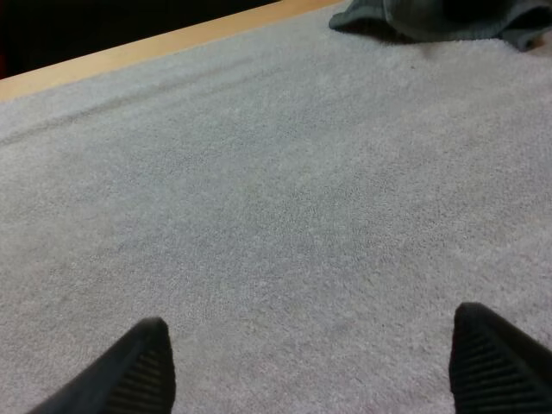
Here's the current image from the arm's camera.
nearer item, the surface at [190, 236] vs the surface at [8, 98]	the surface at [190, 236]
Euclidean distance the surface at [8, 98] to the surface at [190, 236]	334 mm
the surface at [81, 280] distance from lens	398 mm
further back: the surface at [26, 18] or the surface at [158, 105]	the surface at [26, 18]
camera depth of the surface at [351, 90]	543 mm
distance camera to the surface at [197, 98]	562 mm
